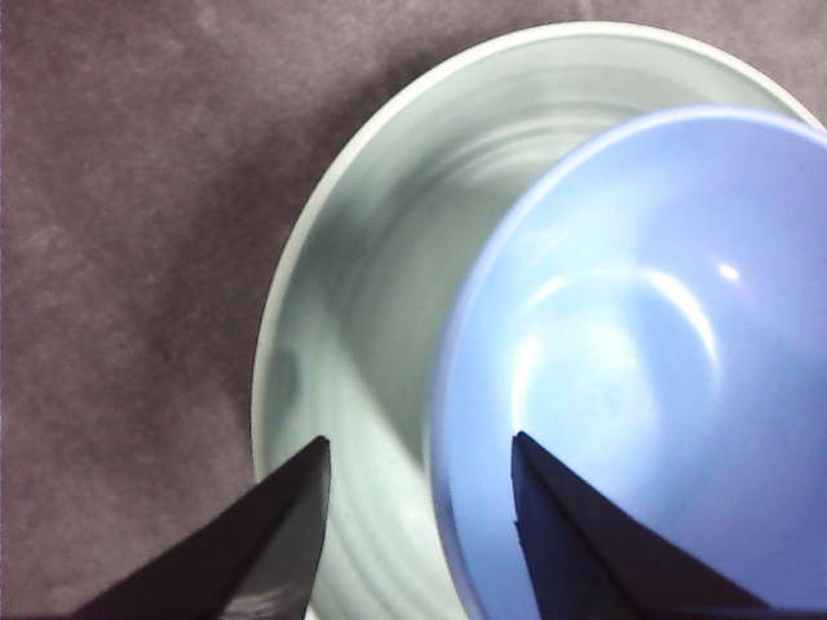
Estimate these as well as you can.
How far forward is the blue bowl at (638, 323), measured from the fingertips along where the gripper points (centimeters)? 5.2 cm ahead.
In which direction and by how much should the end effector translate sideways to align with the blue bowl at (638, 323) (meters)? From here, 0.061 m right.
